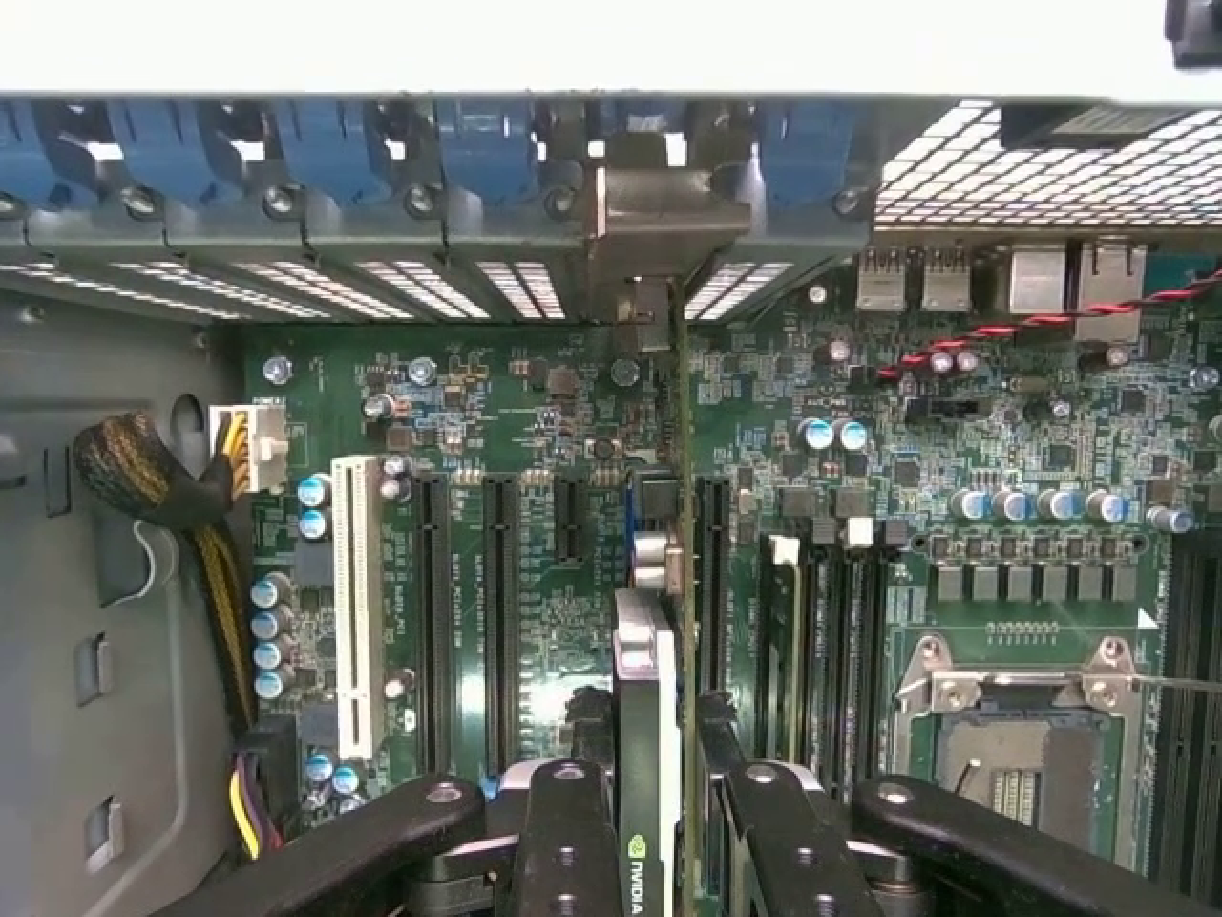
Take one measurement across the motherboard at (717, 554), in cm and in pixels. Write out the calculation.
Physical span: about 27.4 cm
Edges: (255, 528), (1170, 581)
Apparent span = sqrt((1170 - 255)^2 + (581 - 528)^2) = 917 px
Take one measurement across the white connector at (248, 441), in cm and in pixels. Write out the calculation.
Physical span: about 2.3 cm
Edges: (247, 406), (250, 492)
Apparent span = sqrt((250 - 247)^2 + (492 - 406)^2) = 86 px
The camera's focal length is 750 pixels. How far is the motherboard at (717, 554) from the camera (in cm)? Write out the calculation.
Distance = focal length * physical span / apparent span = 750 * 27.4 / 917 = 22.4 cm
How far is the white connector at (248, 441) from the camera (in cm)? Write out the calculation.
Distance = focal length * physical span / apparent span = 750 * 2.3 / 86 = 20.1 cm
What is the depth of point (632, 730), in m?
0.135
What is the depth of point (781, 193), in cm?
10.2
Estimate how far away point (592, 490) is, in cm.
22.1
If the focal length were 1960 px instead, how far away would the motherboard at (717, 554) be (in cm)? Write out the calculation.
Distance = focal length * physical span / apparent span = 1960 * 27.4 / 917 = 58.6 cm
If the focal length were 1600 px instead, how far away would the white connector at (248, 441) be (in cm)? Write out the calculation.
Distance = focal length * physical span / apparent span = 1600 * 2.3 / 86 = 42.8 cm
